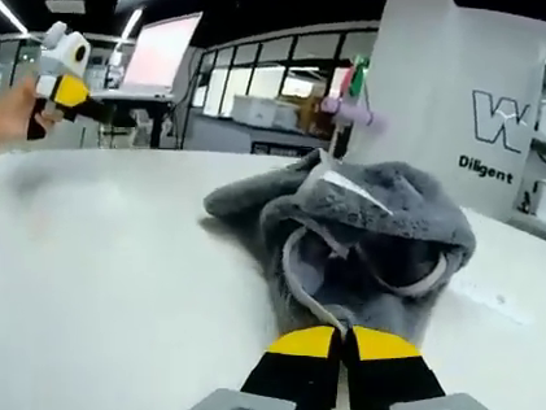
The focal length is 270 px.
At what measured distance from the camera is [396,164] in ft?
0.717

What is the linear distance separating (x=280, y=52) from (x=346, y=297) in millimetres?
5361

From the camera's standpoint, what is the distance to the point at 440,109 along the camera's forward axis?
2106mm

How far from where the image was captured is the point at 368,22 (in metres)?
3.151

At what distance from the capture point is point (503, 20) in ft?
4.772

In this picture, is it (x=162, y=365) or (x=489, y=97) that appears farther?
(x=489, y=97)

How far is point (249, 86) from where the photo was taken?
543.5 centimetres

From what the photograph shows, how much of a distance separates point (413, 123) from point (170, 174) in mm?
2456

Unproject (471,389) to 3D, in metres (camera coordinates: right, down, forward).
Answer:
(0.111, 0.116, 0.105)

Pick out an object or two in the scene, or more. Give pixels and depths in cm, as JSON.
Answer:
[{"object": "towel", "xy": [361, 222], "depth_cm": 17.4}, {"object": "white lettered wall", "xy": [490, 138], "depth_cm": 178.5}, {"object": "lit screen", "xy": [160, 49], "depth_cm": 69.6}]

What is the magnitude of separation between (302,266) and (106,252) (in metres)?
0.164

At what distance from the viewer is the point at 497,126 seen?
1.722 metres

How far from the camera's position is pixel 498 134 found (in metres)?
1.725

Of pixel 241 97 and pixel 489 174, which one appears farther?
pixel 241 97

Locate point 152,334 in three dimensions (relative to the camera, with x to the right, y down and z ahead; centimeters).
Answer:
(-7.4, 7.2, 13.6)

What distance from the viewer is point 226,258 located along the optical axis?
234mm

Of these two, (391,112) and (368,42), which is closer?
(391,112)

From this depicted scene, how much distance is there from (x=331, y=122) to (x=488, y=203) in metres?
1.787
